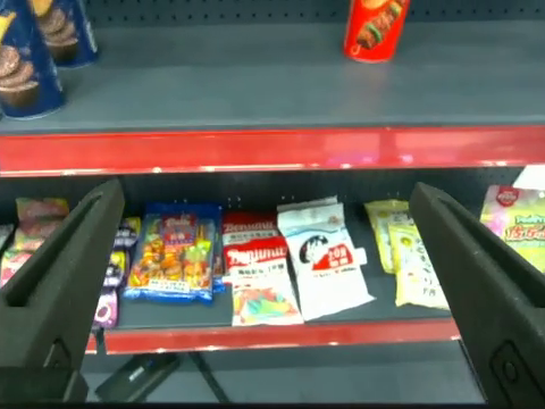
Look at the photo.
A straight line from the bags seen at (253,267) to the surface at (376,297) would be 23.8 centimeters long.
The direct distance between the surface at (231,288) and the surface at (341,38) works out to 45.9 centimeters.
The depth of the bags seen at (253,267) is 70.2 centimeters.
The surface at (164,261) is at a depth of 70.1 centimeters.
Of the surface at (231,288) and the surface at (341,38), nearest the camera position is the surface at (341,38).
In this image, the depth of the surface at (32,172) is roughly 35.8 centimeters.
